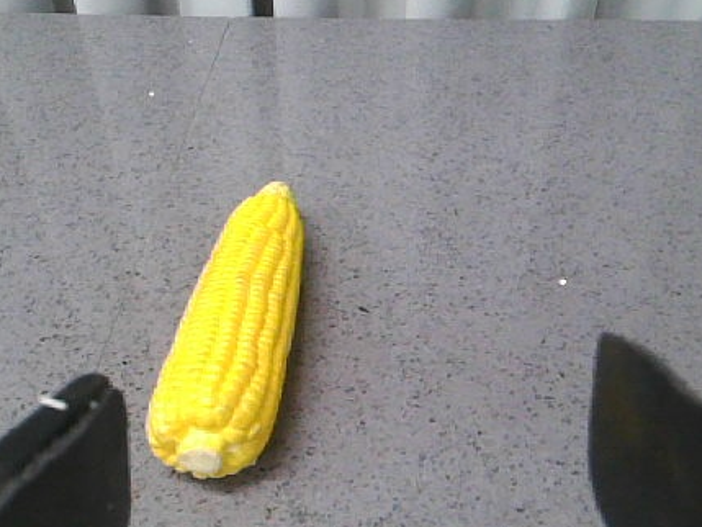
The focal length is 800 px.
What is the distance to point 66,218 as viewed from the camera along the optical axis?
1.525 ft

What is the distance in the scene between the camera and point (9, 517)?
8.3 cm

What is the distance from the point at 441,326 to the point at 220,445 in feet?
0.445

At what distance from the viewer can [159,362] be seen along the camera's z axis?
38.3 centimetres

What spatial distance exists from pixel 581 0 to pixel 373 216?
1.120 feet

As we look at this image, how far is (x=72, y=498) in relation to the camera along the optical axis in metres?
0.097

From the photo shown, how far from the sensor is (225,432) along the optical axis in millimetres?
307

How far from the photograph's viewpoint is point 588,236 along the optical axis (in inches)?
17.82

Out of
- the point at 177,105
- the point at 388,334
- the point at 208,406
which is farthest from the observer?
the point at 177,105

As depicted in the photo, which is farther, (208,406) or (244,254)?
(244,254)

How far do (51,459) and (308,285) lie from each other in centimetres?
33.1

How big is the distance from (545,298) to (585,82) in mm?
243

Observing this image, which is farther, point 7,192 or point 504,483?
point 7,192

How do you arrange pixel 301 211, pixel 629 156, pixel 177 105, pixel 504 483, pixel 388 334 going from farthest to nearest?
pixel 177 105
pixel 629 156
pixel 301 211
pixel 388 334
pixel 504 483

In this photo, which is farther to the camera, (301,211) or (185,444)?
(301,211)

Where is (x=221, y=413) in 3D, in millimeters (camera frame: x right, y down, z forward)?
(-48, 55, 305)

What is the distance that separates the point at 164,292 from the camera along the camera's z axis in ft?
1.375

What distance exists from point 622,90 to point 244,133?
0.274 metres

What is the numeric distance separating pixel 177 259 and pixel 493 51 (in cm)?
32.8

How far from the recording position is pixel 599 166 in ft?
1.657

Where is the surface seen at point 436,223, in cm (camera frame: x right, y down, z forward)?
(4.9, -2.3, 46.2)

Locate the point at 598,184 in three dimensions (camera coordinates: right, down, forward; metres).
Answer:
(0.151, -0.049, 0.491)

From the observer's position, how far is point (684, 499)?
91 mm
